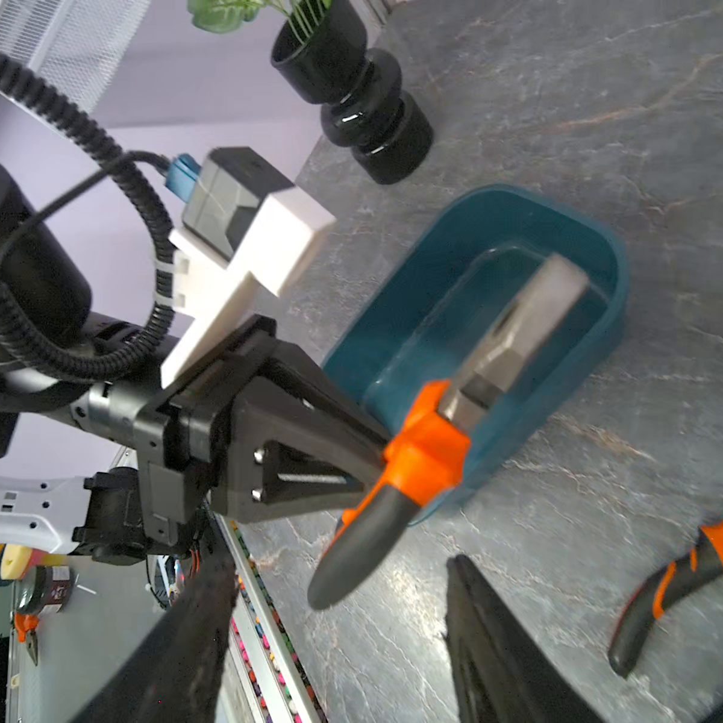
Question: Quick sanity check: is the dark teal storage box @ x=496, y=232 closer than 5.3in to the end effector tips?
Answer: No.

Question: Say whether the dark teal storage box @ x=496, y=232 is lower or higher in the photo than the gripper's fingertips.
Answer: Higher.

